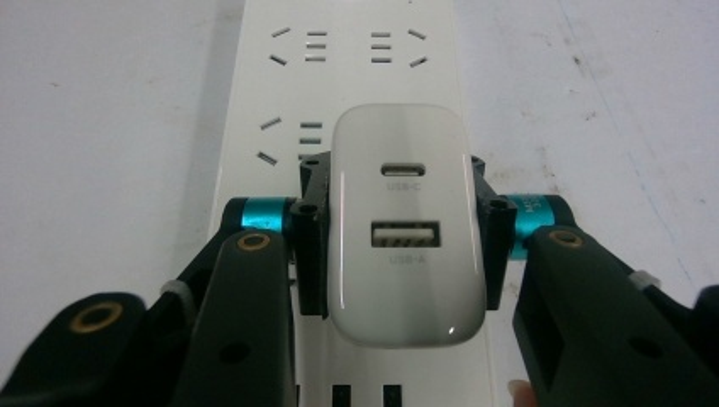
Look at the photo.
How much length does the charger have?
around 5.9 cm

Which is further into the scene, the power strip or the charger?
the power strip

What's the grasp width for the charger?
around 3.4 cm

